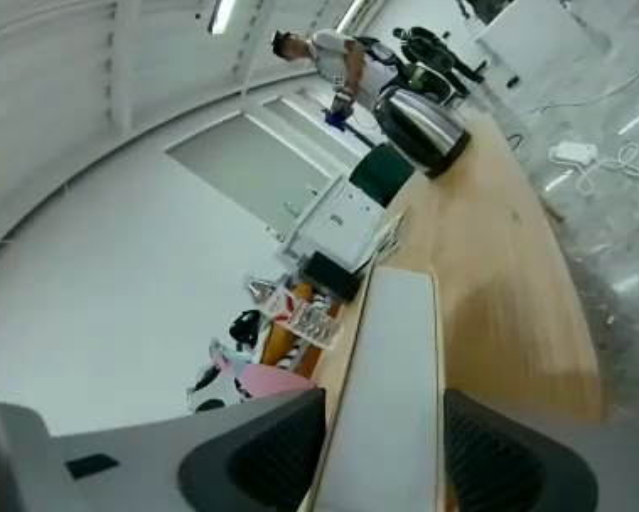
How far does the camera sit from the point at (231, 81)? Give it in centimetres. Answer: ~336.0 centimetres
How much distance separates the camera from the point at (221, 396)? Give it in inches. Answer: ~51.2 inches
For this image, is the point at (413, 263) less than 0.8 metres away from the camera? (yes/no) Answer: yes
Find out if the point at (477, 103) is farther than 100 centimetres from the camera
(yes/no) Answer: yes
